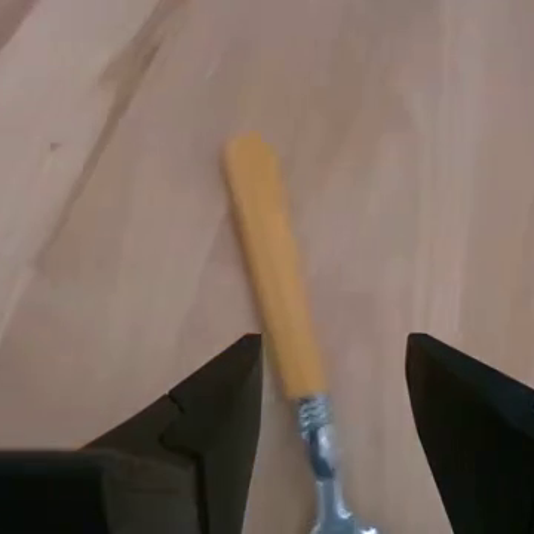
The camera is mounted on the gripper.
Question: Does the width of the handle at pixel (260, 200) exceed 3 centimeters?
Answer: nope

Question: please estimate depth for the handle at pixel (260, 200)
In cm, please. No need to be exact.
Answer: The camera is 17 centimeters from the handle at pixel (260, 200).

